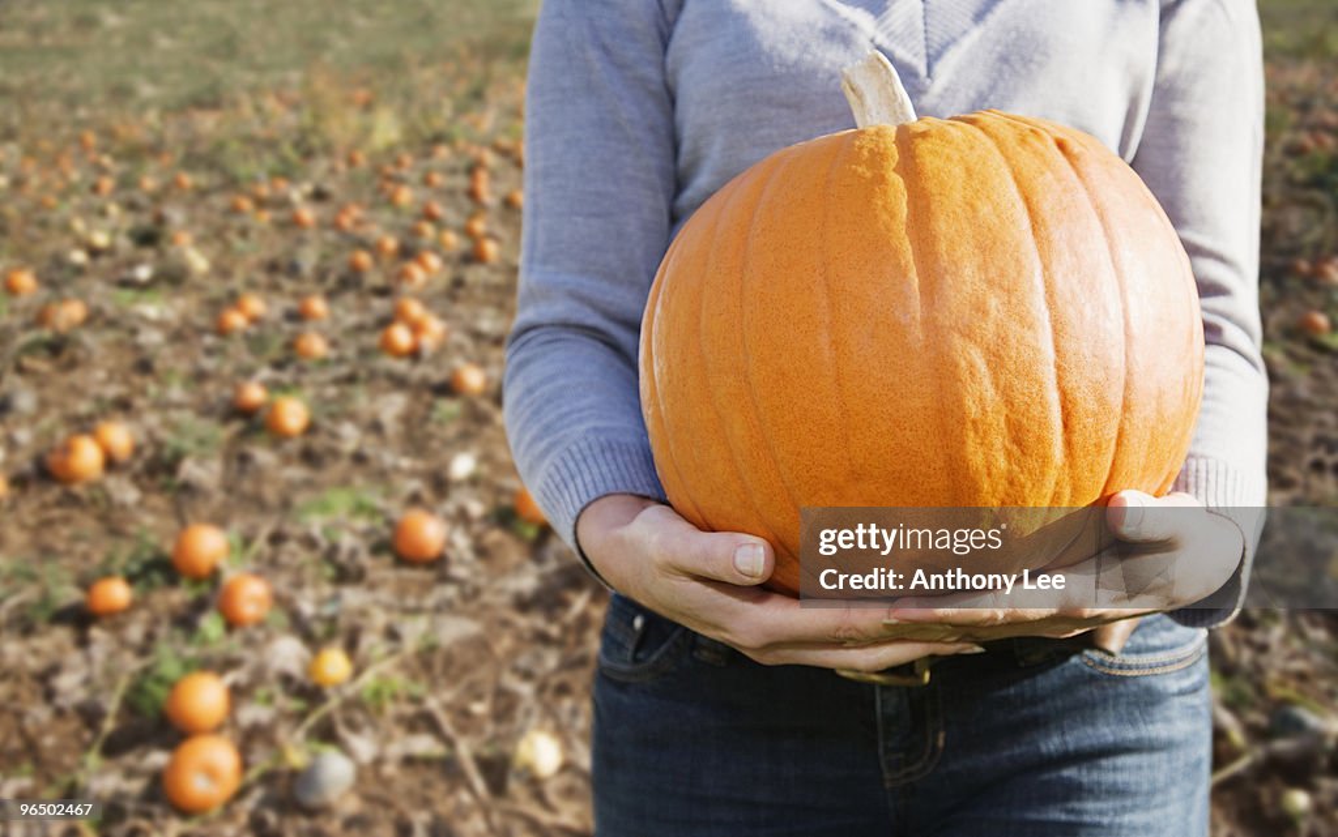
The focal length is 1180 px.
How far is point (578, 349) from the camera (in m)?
0.730
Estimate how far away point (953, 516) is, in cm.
54.0
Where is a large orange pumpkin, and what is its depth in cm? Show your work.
Location: (917, 325)
Opposite edges: (642, 370), (1191, 285)
Size in the image = sqrt((1191 - 642)^2 + (370 - 285)^2) = 556 px
Real size: about 25.4 cm
Depth = focal length * real size / size in the image = 1180 * 25.4 / 556 = 53.9 cm
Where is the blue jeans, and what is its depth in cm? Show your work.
Location: (903, 739)
Opposite edges: (599, 739), (1209, 744)
Size in the image = sqrt((1209 - 599)^2 + (744 - 739)^2) = 610 px
Real size: about 36.2 cm
Depth = focal length * real size / size in the image = 1180 * 36.2 / 610 = 70.0 cm
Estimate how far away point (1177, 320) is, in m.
0.546
